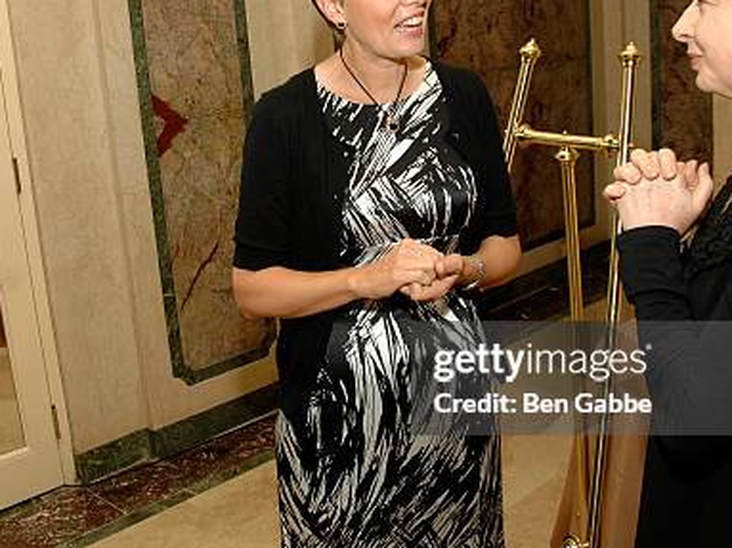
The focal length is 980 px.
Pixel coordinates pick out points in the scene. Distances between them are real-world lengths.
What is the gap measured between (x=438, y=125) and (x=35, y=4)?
1.87 m

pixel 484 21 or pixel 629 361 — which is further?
pixel 484 21

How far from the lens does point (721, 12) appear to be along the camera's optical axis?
48.2 inches

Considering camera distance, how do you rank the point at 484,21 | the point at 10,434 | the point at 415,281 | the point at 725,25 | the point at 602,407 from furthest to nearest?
the point at 484,21 > the point at 10,434 > the point at 602,407 > the point at 415,281 > the point at 725,25

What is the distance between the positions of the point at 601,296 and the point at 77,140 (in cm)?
307

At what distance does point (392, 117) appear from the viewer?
1733mm

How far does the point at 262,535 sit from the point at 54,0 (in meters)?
1.83

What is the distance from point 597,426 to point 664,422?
0.74m

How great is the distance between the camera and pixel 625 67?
5.70 feet

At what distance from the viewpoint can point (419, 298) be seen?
159 cm

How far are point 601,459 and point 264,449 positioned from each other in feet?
6.49

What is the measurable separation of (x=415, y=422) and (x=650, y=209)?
69 cm

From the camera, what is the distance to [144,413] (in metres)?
3.55

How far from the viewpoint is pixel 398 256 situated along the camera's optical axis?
5.20 ft

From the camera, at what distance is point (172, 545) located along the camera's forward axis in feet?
9.89

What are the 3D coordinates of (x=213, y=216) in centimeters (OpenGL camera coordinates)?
(-58, 22, -365)

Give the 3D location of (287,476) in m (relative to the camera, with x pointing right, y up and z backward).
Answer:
(-0.15, -0.38, -1.83)

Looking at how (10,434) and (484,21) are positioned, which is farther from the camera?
(484,21)

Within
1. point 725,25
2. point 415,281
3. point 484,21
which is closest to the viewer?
point 725,25

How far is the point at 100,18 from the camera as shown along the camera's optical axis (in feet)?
10.5

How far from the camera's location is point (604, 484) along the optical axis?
2.21 m

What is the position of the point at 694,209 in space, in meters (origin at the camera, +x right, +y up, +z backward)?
(0.43, 0.09, -1.31)

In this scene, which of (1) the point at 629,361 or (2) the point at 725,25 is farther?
(1) the point at 629,361
